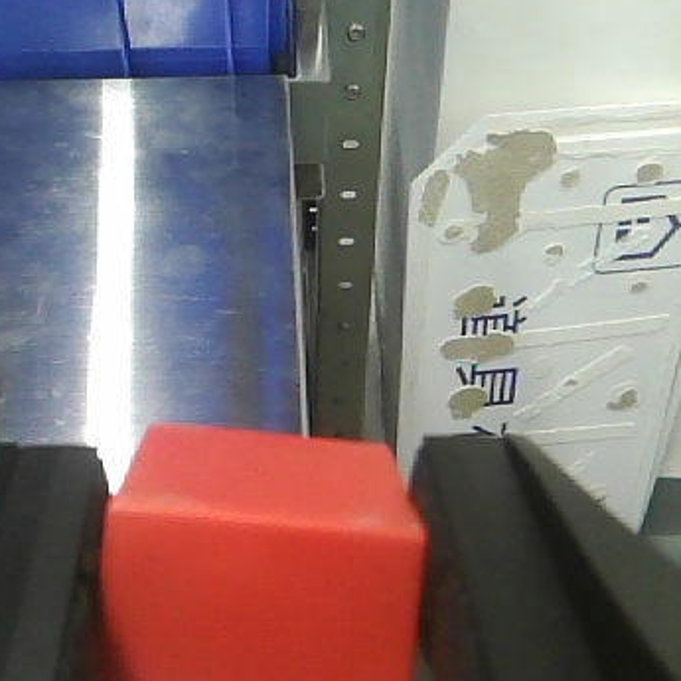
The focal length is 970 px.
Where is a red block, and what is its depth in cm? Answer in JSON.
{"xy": [265, 581], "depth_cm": 9.4}
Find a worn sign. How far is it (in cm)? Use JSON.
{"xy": [573, 293], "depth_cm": 97.0}
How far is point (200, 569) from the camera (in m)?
0.094
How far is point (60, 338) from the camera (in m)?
0.422
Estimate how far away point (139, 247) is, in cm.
47.2
